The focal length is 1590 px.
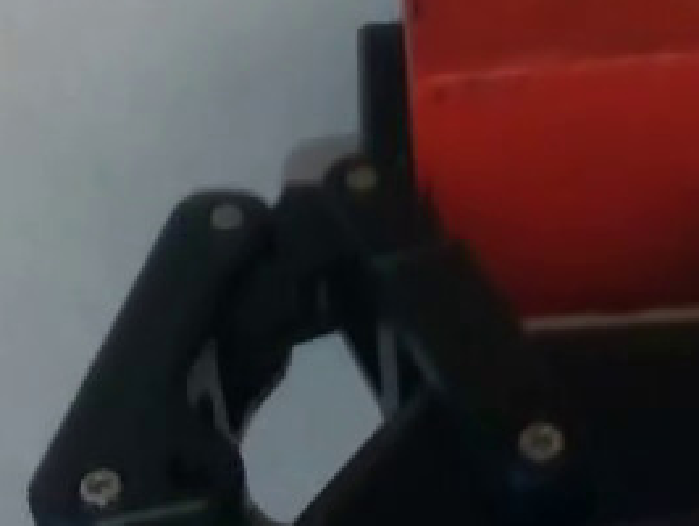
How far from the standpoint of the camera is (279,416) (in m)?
0.439

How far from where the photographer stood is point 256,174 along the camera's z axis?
0.395 metres

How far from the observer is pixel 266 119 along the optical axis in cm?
38.6

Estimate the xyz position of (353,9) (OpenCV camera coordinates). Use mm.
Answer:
(1, -58, 370)

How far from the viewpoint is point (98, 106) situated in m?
0.383

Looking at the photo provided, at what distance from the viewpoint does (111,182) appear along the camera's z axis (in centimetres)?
39.5

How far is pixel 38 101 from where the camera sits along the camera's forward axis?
0.382 meters

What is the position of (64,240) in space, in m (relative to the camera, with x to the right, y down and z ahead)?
(-0.072, -0.006, 0.404)

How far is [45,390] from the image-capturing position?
0.432m

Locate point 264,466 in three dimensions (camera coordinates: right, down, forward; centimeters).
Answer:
(-2.4, 5.7, 44.9)

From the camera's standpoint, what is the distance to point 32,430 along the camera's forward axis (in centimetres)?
44.0

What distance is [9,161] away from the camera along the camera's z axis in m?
0.391
